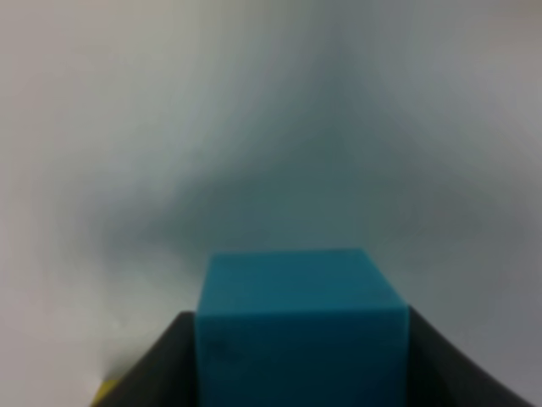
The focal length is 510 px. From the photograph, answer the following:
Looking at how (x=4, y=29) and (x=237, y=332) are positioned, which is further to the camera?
(x=4, y=29)

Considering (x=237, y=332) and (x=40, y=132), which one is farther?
(x=40, y=132)

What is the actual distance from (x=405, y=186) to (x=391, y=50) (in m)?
0.044

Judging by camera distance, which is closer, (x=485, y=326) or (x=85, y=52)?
(x=485, y=326)

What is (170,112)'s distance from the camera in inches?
6.58

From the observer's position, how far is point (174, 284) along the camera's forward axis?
17.6 centimetres

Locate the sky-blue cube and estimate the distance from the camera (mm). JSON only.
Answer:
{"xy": [301, 326], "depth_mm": 112}

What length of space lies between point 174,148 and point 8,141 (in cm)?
5.3

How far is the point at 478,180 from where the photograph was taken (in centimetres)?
17.3

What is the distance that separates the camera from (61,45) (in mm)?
163

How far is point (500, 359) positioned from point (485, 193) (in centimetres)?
8.8

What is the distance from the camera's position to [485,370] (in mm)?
103

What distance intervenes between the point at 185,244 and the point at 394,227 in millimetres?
71

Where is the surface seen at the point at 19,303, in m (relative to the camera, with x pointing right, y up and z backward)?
(-0.086, -0.034, -0.176)

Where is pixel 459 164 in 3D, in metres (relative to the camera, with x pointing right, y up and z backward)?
(0.062, 0.013, -0.172)

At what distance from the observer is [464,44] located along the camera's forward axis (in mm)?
166

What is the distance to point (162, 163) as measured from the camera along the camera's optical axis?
0.557 ft

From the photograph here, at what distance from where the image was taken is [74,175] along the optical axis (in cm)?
17.0
